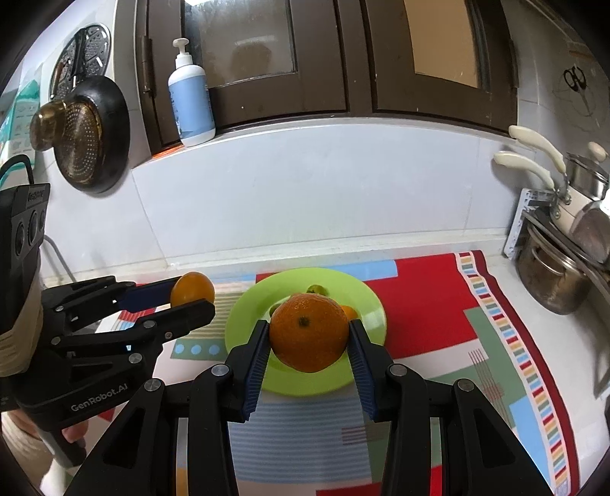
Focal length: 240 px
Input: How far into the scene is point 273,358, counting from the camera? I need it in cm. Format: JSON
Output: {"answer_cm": 27.9}
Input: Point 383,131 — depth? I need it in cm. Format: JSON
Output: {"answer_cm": 28.4}
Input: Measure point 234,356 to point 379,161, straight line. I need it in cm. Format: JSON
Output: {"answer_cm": 32.0}
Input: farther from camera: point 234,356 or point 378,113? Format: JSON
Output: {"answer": "point 378,113"}
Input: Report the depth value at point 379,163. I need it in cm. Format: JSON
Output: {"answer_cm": 31.3}
